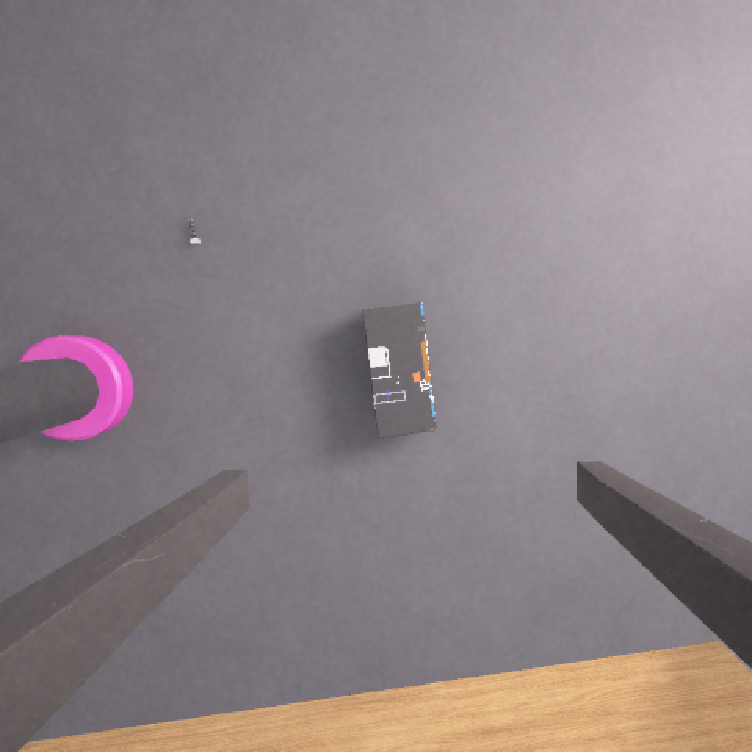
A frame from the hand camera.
Q: Please say distance from gripper finger tip until the bolt. Reply in plain English.
A: Around 14.0 in, I'd say.
Q: Forward distance along the approach axis, fingertips to the box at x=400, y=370? Reply in plain English.
A: The box: 9.5 in.
Q: Forward gap along the approach axis between gripper tips and the point at x=679, y=127? Reply in plain English.
A: 11.8 in forward.
Q: how should the end effector move to reach the point at x=433, y=38, relative to itself
Reply in plain English.
A: 0.8 in right, 11.4 in up and 11.5 in forward to reach the point at x=433, y=38.
Q: What is the full left/right, up/down, forward/back move of the jaws toward the point at x=154, y=317? Reply in plain English.
A: It's 8.9 in left, 2.1 in up and 11.0 in forward.
Q: Do we move right or left to line up with the point at x=679, y=127? Reply in plain English.
A: I'm going with right.
